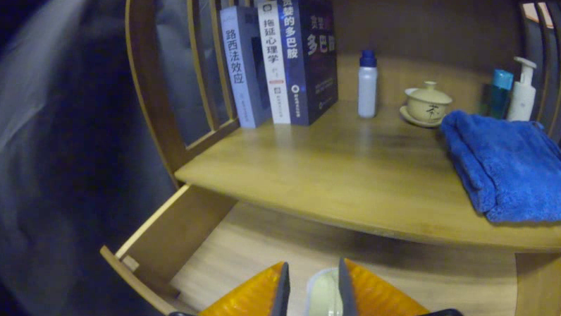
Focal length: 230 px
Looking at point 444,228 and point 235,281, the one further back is point 235,281.
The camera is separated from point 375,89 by 14.2in.
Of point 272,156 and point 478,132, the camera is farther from point 272,156.
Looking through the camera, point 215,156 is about 13.2in away.
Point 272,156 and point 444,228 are 9.2in apart.
